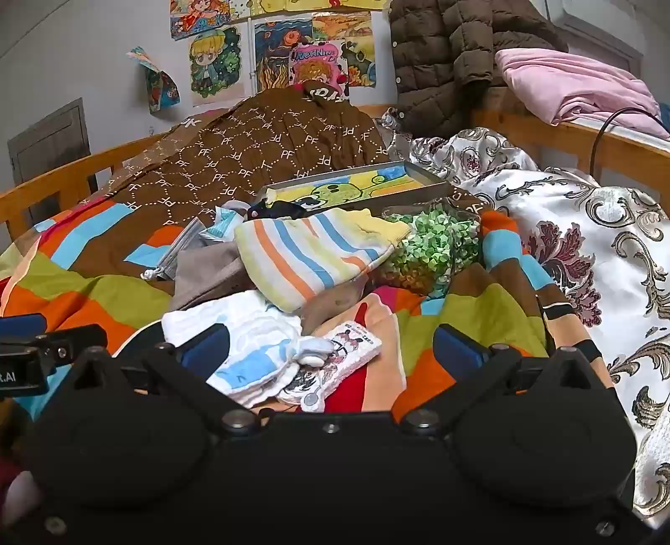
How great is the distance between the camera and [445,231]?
0.34 meters

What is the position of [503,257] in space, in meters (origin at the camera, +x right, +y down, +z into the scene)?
(0.159, -0.015, 0.289)

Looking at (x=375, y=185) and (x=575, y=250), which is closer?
(x=575, y=250)

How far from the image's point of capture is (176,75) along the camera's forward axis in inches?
46.22

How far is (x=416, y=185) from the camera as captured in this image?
60.2 centimetres

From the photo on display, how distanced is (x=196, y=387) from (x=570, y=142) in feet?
2.04

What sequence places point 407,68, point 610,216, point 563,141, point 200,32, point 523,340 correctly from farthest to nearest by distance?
point 200,32 > point 407,68 > point 563,141 > point 610,216 > point 523,340

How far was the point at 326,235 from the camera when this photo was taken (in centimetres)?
34.1

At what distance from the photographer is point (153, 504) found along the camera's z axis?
3.0cm

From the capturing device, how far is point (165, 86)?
1179 mm

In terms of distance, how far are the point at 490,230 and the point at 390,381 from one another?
0.22 meters

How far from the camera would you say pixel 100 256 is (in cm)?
34.1

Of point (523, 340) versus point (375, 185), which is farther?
point (375, 185)

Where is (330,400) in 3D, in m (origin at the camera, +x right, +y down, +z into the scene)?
(-0.012, 0.096, 0.217)

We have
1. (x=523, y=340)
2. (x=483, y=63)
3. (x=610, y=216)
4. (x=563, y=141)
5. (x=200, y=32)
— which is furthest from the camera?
(x=200, y=32)

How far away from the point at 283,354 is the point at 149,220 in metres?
0.41

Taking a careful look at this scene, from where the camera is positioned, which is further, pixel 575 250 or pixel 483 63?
pixel 483 63

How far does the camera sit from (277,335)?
23.5 cm

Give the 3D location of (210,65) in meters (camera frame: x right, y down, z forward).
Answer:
(-0.686, -1.037, 1.194)

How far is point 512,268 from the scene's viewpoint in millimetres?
263

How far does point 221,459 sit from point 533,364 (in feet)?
0.29

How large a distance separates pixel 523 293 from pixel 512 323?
0.04 meters

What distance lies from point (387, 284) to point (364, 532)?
0.32 meters
